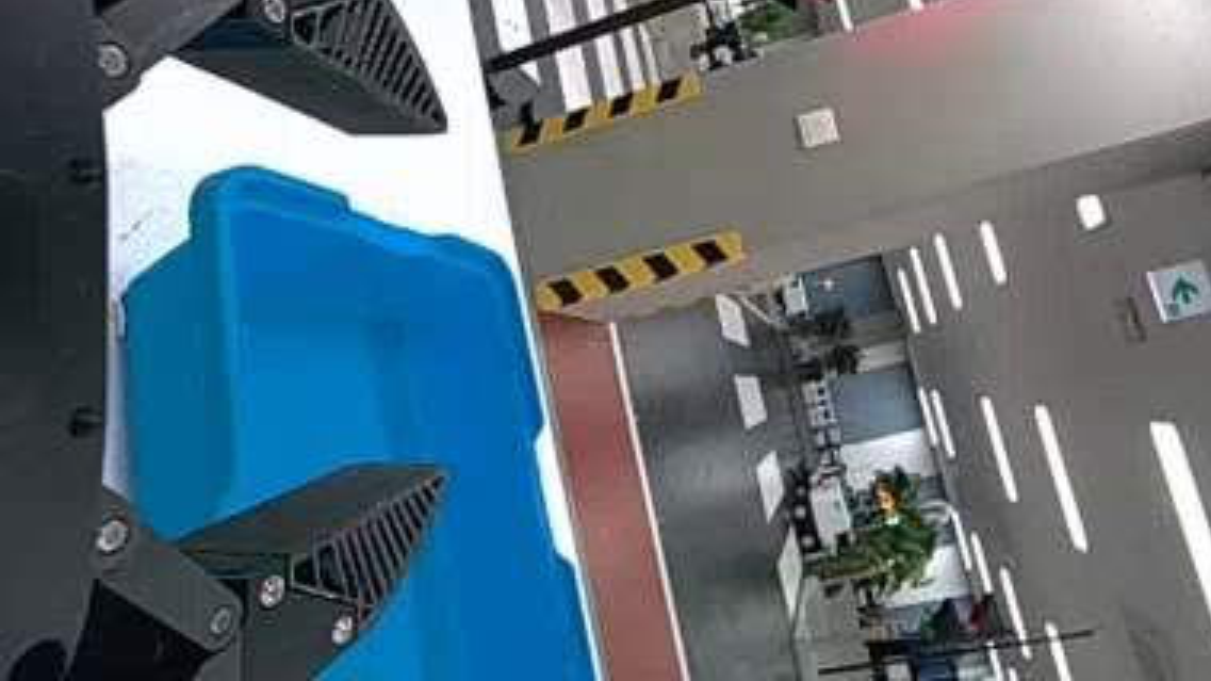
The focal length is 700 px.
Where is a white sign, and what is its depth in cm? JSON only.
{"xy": [1187, 298], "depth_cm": 296.3}
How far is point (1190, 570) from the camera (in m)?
4.107
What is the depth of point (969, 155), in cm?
231.8
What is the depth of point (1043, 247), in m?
5.059
